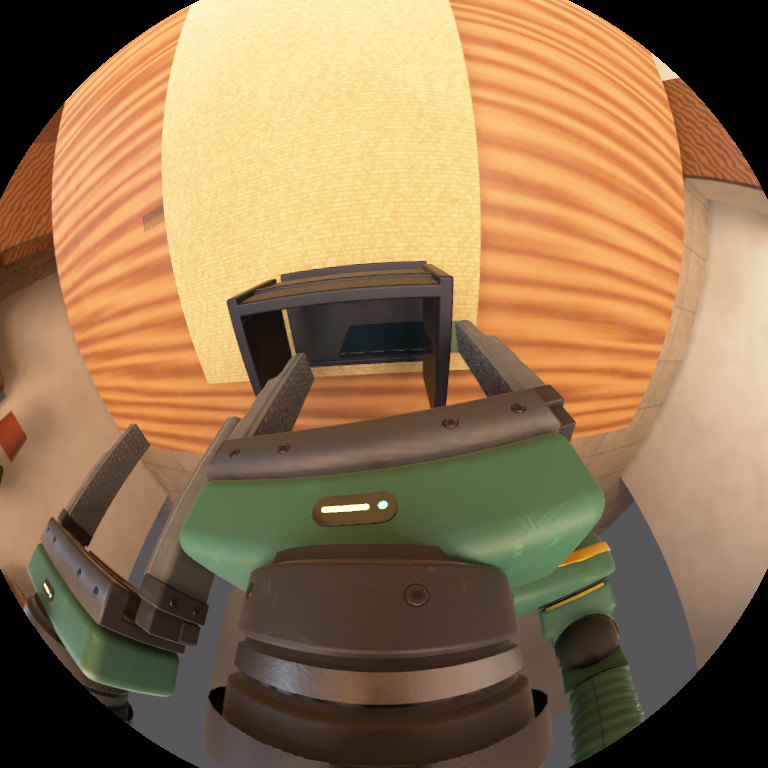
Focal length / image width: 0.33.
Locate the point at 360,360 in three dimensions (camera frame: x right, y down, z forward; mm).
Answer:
(-28, -28, 305)

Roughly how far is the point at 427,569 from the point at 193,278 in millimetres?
362

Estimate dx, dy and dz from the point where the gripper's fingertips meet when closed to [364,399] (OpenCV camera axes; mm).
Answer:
(-25, 45, 169)

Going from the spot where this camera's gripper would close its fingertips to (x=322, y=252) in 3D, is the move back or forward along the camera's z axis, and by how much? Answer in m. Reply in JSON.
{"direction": "forward", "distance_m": 0.055}

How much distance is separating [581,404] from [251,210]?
0.564m

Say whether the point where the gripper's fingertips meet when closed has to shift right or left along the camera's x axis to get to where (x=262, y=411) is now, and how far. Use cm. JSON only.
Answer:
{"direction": "left", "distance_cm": 6.0}

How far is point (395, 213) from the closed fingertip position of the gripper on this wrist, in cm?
15.1

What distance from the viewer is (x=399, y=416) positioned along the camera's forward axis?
76 millimetres

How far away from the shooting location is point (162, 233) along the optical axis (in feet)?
0.692

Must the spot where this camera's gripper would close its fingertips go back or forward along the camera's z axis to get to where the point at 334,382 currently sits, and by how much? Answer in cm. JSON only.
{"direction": "forward", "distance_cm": 15.4}

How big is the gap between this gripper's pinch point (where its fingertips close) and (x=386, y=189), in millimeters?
170

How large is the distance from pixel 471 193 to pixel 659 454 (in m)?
2.906

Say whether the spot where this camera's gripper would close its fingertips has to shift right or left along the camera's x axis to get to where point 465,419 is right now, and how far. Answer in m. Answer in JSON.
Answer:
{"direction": "right", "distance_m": 0.025}

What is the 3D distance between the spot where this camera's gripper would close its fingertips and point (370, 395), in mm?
170

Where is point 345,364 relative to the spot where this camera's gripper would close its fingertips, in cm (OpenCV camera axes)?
(-4.5, 0.0, 12.4)

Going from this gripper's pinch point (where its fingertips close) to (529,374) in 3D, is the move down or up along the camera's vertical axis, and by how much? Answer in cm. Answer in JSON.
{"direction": "down", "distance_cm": 2.0}

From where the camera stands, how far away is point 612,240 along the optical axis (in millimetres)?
213

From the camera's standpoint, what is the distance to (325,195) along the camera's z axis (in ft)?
0.676

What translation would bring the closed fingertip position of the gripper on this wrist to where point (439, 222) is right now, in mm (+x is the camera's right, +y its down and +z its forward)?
(59, -141, 38)

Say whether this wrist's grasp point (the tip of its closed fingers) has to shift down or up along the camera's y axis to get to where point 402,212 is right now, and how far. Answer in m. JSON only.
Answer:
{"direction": "up", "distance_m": 0.148}
